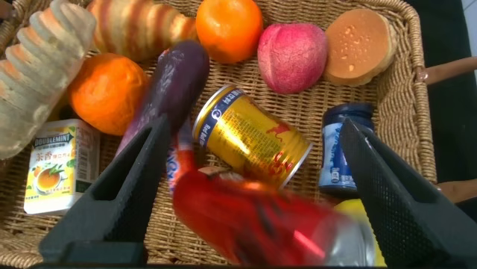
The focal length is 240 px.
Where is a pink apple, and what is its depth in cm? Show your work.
Position in the image: (293, 55)
Endpoints: (292, 23), (292, 93)
Size in the image = 93 - 23 = 70 px
Actual size ~ 6.6 cm
Depth = focal length * actual size / size in the image = 240 * 6.6 / 70 = 22.6 cm
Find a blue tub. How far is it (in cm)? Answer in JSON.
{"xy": [333, 152], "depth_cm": 21.9}
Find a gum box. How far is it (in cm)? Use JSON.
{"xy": [51, 168], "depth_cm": 20.3}
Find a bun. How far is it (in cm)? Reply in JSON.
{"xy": [361, 45], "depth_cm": 24.1}
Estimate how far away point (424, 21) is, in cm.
33.6
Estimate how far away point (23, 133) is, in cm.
18.9
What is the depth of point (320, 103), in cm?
28.2
